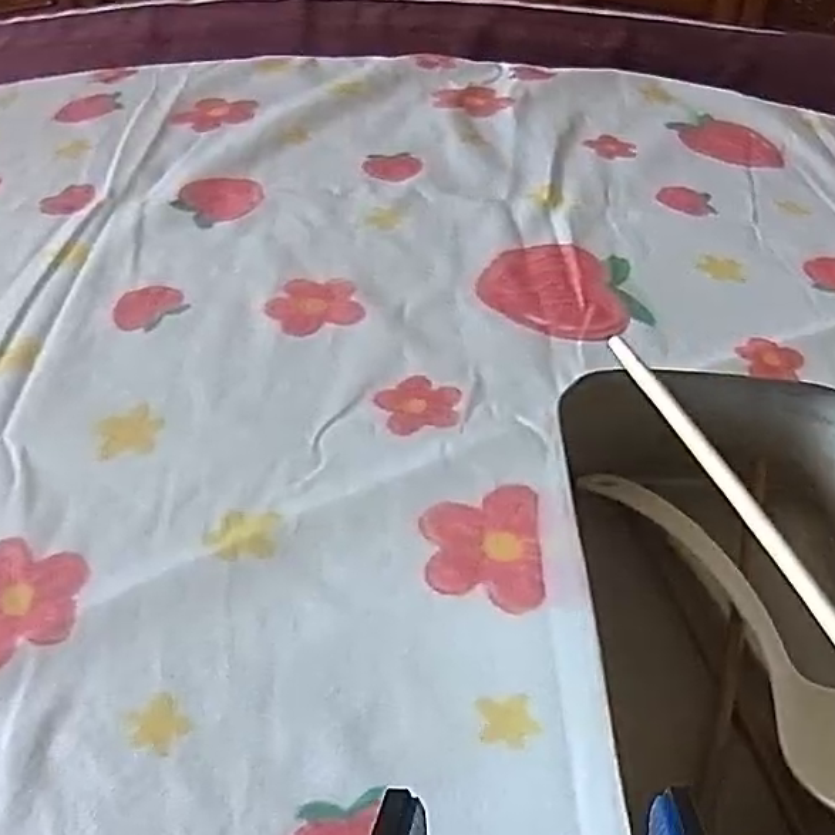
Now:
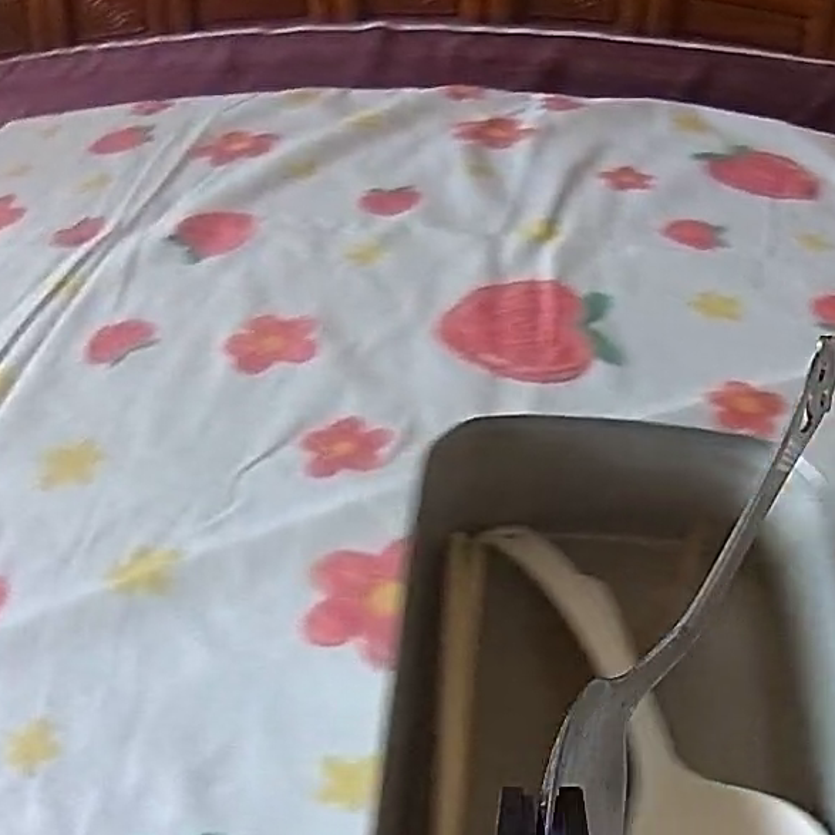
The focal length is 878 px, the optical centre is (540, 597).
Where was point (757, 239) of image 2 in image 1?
[741, 205]
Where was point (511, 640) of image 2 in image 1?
[624, 579]
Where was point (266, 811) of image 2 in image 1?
[432, 758]
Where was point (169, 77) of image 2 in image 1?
[89, 49]
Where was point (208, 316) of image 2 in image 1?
[238, 280]
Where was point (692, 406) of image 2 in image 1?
[727, 360]
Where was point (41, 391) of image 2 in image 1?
[72, 361]
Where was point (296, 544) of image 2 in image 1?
[395, 499]
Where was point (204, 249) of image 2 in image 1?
[213, 214]
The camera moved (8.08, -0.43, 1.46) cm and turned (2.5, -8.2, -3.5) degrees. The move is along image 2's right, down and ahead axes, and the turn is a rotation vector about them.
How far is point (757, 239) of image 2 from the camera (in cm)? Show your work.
Match in image 1: (741, 205)
Lens distortion: too large to triangulate
Depth by eye ≈ 45.4 cm
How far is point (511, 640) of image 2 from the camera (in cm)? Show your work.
Match in image 1: (624, 579)
Lens distortion: small
Without the rotation = (624, 579) rotated by (-2.5, 8.2, 3.5) degrees = (753, 627)
Parallax in x = 753 − 511 = 242 px
Pixels from centre = 753 − 540 = 213 px
Depth = (focal length × move right − pixels from centre × move ahead) ÷ parallax = (878 × 8.08 − 213 × 1.46) ÷ 242 = (7094.24 − 310.98) ÷ 242 = 6783.26 ÷ 242 = 28.0 cm
